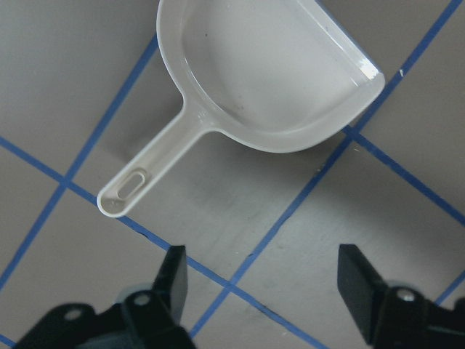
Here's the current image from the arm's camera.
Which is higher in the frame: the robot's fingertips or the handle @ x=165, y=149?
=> the handle @ x=165, y=149
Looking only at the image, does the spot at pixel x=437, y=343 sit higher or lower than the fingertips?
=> lower
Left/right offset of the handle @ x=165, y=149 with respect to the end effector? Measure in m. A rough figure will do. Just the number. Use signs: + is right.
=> -0.09
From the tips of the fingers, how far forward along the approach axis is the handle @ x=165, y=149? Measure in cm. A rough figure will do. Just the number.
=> 20
